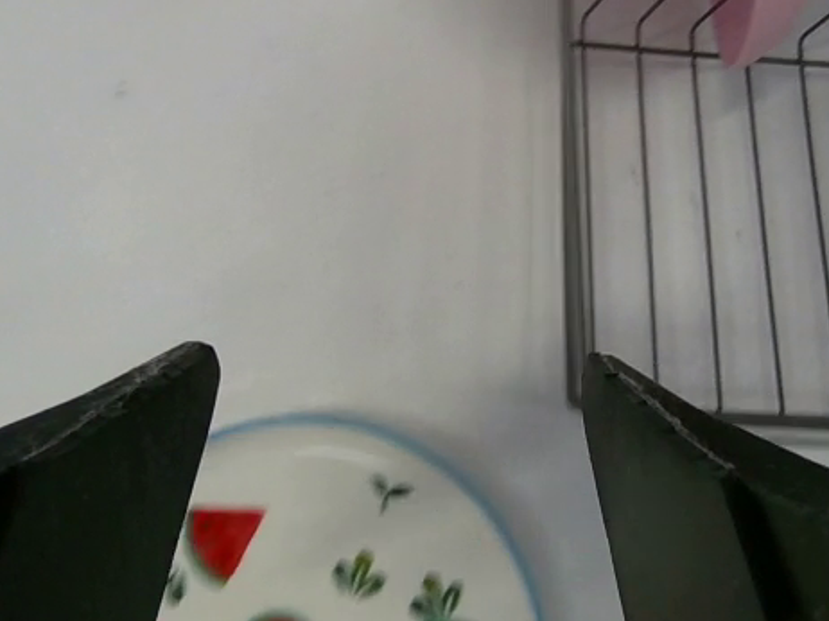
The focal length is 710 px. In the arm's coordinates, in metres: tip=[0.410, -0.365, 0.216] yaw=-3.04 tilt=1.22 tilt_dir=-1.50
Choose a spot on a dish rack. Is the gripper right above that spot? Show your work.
Dish rack: at (779, 221)
Spot straight below the gripper: (378, 451)
Gap right in the image ≈ 0.209 m
Gap up in the image ≈ 0.122 m
Image right, in the arm's axes = (cos(yaw), sin(yaw)) = (cos(-3.04), sin(-3.04)) = (-0.995, -0.101)
Image up, in the arm's axes = (-sin(yaw), cos(yaw)) = (0.101, -0.995)
Move = gap right * image right + gap up * image up = 0.209 * (-0.995, -0.101) + 0.122 * (0.101, -0.995) = (-0.196, -0.142) m
New position = tip + move = (0.410, -0.365) + (-0.196, -0.142) = (0.214, -0.507) m
Distance to move = sqrt((-0.196)^2 + (-0.142)^2) = 0.242 m
Lined up (within 0.02 m)? 0.242 >= 0.02, so no
